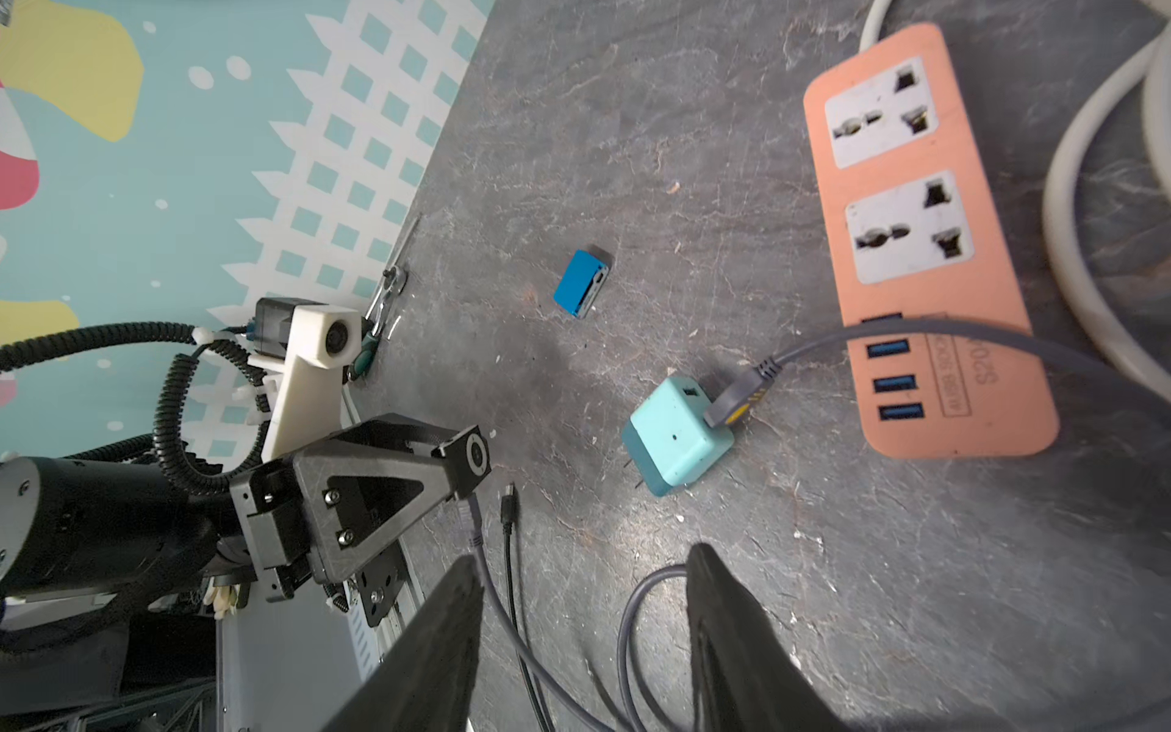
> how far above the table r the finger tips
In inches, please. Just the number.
5.4
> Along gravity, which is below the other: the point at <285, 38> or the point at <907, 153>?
point at <907, 153>
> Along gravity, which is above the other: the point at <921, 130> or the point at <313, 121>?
point at <313, 121>
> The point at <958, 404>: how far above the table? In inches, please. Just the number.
1.1
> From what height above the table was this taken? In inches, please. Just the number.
8.6
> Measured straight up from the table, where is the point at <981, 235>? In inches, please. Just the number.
1.2
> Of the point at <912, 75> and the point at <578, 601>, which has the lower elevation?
point at <578, 601>
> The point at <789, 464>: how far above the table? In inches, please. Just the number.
0.0
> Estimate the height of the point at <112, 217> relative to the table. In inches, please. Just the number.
9.9
